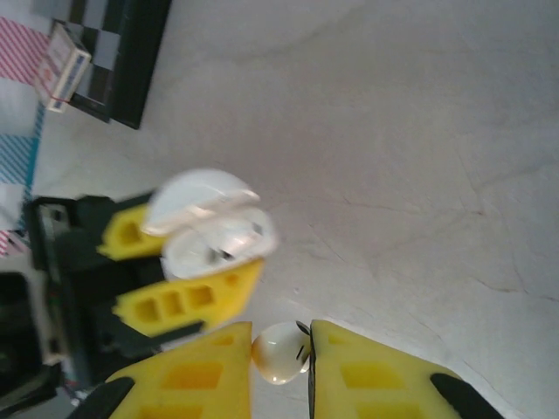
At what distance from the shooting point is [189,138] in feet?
1.257

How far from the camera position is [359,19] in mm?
282

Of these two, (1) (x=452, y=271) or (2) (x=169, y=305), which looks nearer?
(2) (x=169, y=305)

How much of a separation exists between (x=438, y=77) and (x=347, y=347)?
0.796ft

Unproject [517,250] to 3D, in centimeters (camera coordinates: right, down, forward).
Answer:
(16.2, 2.7, 22.7)

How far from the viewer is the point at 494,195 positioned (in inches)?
9.19

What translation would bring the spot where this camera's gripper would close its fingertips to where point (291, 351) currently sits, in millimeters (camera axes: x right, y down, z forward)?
(3, 2, -3)

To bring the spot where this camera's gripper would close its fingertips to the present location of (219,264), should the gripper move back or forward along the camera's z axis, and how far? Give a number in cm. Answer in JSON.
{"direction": "forward", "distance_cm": 5.0}

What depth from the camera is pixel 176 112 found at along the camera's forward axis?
1.292 ft

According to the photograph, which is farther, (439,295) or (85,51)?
(85,51)

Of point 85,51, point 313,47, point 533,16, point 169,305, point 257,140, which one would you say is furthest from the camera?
point 85,51

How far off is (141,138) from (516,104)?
38.6 centimetres

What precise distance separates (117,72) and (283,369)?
1.319ft

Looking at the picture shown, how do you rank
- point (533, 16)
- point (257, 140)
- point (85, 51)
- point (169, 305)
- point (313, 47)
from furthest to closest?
1. point (85, 51)
2. point (257, 140)
3. point (313, 47)
4. point (533, 16)
5. point (169, 305)

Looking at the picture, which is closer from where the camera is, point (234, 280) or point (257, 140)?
point (234, 280)

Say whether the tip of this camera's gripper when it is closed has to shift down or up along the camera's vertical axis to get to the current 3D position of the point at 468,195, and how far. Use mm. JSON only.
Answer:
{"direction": "up", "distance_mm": 46}

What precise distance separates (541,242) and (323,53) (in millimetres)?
219

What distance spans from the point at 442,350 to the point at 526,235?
0.100 m

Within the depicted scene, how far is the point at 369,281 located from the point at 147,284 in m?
0.177

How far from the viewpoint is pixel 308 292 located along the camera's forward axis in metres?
0.308

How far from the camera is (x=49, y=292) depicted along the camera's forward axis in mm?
159

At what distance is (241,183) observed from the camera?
0.131 m

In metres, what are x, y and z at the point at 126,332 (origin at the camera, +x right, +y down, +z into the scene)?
(-0.064, 0.052, 0.146)

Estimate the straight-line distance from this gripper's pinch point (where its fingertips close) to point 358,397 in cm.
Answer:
3.7

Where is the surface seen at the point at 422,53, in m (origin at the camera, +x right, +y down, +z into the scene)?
(0.111, -0.119, 0.257)

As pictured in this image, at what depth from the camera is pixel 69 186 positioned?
20.29 inches

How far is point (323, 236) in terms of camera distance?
0.983 ft
